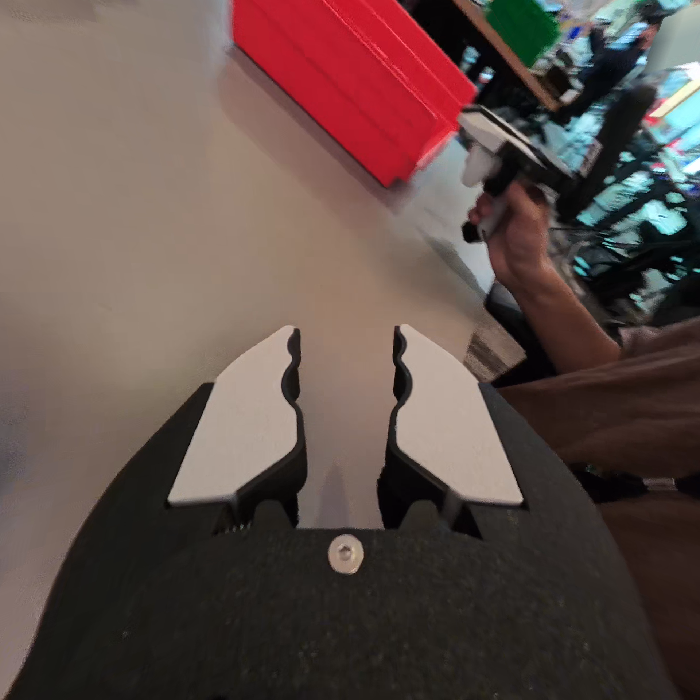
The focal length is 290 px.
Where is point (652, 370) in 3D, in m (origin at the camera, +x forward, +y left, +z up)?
(0.286, -0.295, -0.020)

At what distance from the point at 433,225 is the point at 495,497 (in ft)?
1.42

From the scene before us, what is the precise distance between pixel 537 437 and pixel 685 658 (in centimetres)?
23.2

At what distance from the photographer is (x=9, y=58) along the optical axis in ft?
0.74

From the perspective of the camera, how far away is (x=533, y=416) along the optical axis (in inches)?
13.36

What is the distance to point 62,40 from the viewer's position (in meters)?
0.25

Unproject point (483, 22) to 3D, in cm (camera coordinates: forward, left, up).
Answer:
(118.0, -53.5, 131.8)

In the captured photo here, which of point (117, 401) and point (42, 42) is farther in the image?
point (42, 42)

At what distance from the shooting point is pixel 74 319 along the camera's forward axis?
0.594 ft

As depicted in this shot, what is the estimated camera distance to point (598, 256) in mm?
2893

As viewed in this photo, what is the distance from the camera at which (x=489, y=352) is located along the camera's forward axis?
156.4 centimetres

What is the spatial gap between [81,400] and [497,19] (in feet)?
6.07

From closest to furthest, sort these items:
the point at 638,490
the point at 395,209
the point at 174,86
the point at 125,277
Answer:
the point at 125,277 → the point at 638,490 → the point at 174,86 → the point at 395,209

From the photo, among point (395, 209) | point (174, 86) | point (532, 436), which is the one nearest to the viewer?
point (532, 436)

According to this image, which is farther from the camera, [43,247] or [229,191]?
[229,191]

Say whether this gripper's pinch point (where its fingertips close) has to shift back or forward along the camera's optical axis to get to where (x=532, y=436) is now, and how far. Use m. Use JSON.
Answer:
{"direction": "back", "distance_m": 0.069}

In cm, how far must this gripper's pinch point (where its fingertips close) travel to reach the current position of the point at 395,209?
31.8

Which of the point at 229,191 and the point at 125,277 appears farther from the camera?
the point at 229,191

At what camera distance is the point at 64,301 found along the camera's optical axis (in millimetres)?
182

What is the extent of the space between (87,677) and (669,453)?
36.0 centimetres

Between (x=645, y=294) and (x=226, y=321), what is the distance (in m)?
4.17

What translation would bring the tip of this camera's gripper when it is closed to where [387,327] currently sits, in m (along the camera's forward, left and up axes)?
(0.161, -0.040, 0.014)

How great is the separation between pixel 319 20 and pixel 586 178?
33.0cm

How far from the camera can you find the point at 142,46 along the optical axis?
0.29 m

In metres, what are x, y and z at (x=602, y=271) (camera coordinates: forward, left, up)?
(2.759, -2.375, 0.741)

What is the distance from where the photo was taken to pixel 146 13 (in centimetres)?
31.5

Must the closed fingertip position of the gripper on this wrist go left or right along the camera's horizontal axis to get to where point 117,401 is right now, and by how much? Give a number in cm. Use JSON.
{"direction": "left", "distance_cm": 13.8}
